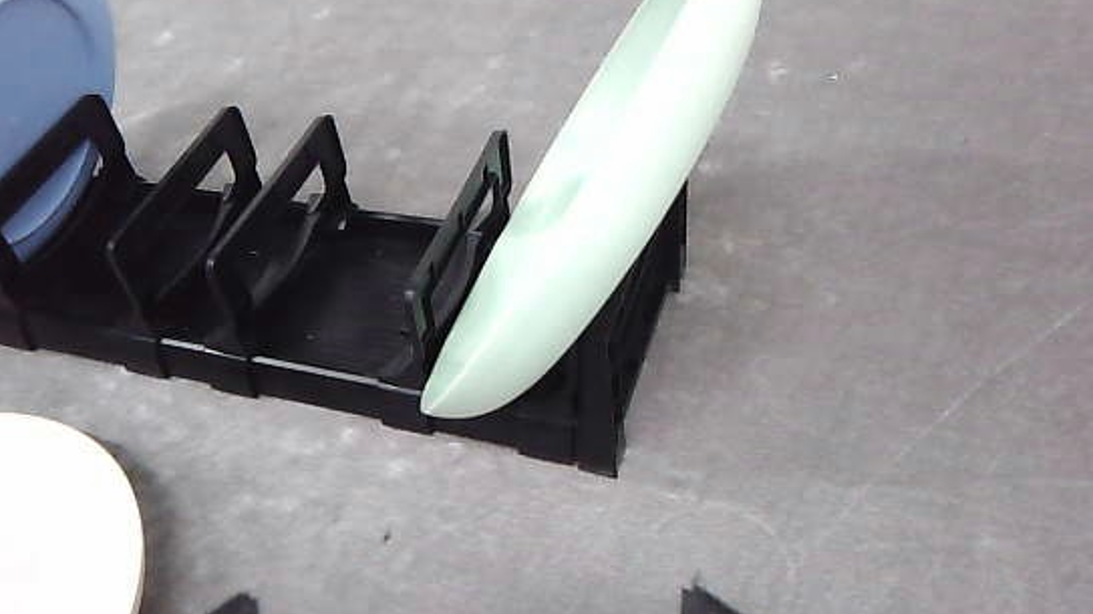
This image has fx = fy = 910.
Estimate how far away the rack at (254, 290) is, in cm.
40.7
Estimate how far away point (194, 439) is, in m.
0.403
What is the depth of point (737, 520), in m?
0.337
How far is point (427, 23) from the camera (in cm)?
60.0
